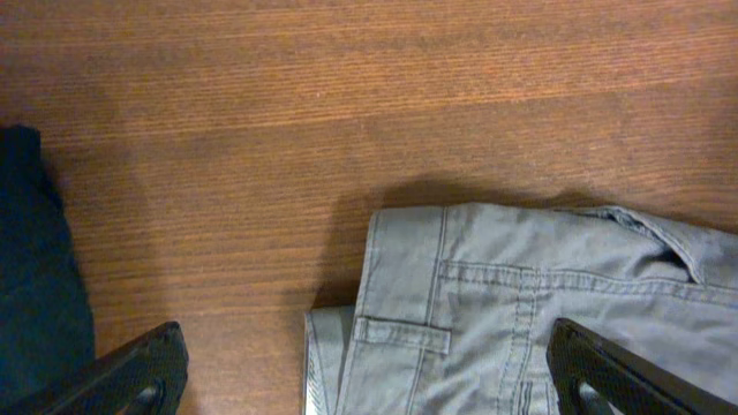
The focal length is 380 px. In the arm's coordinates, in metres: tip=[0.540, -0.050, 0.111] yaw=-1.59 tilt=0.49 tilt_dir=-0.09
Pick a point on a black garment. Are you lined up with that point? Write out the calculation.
Black garment: at (47, 334)
Going straight down, the gripper lands at: (361, 280)
Gap right in the picture ≈ -0.144 m
Gap up in the picture ≈ -0.023 m
Picture right, in the arm's axes = (cos(yaw), sin(yaw)) = (cos(-1.59), sin(-1.59)) = (-0.019, -1.000)
Picture up, in the arm's axes = (-sin(yaw), cos(yaw)) = (1.000, -0.019)
Move = gap right × picture right + gap up × picture up = -0.144 × (-0.019, -1.000) + (-0.023) × (1.000, -0.019) = (-0.020, 0.144) m
New position = tip + move = (0.540, -0.050) + (-0.020, 0.144) = (0.520, 0.094) m
Distance to move = √((-0.020)² + 0.144²) = 0.145 m
Lined up (within 0.02 m)? 0.145 ≥ 0.02, so no
